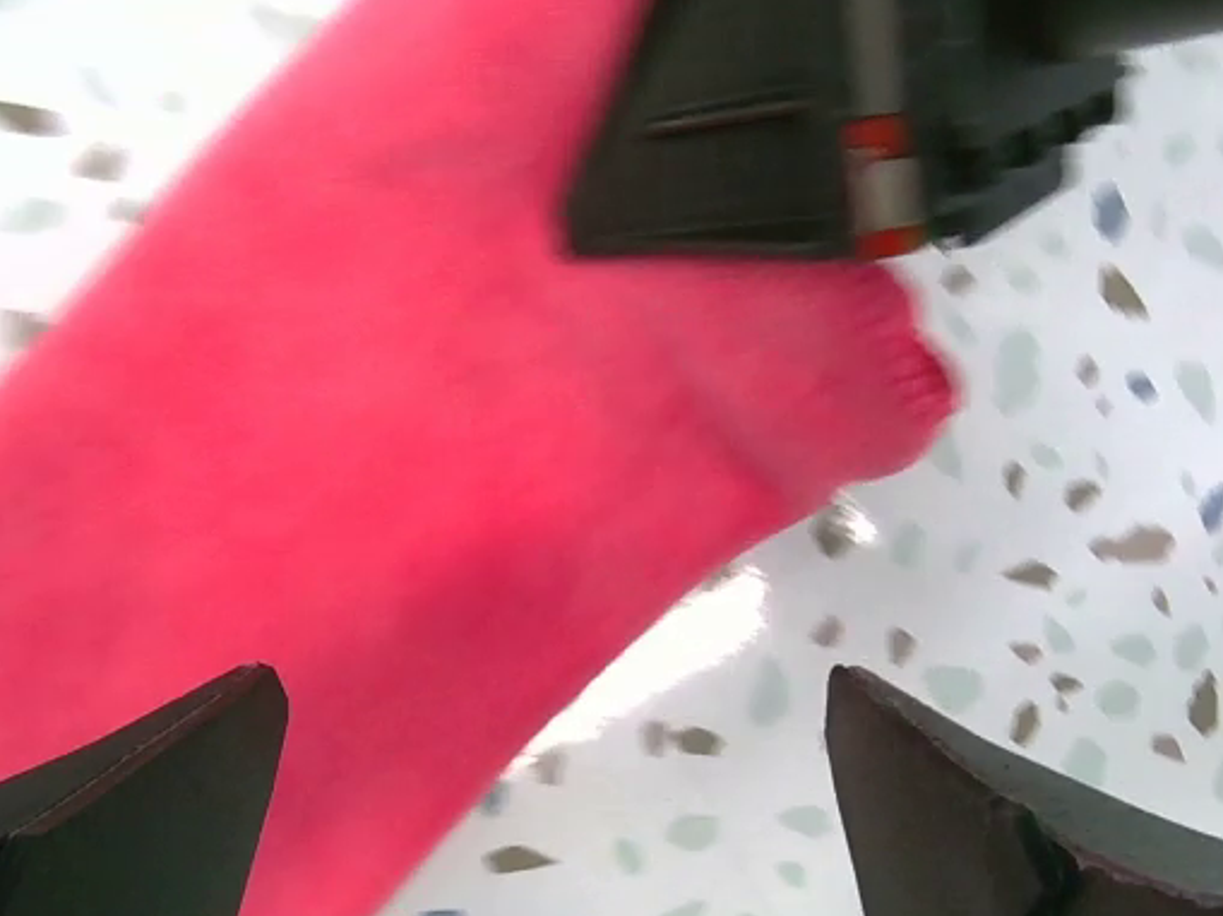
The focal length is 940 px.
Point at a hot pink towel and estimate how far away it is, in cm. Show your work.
Pixel: (380, 450)
Opposite edges: (118, 259), (536, 727)
Size in pixels = sqrt((536 - 118)**2 + (727 - 259)**2) = 627 px
Physical size ~ 15.8 cm
Depth = focal length * physical size / size in pixels = 940 * 15.8 / 627 = 23.7 cm
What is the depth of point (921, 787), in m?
0.106
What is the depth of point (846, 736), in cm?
13.6
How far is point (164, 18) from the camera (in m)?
0.243
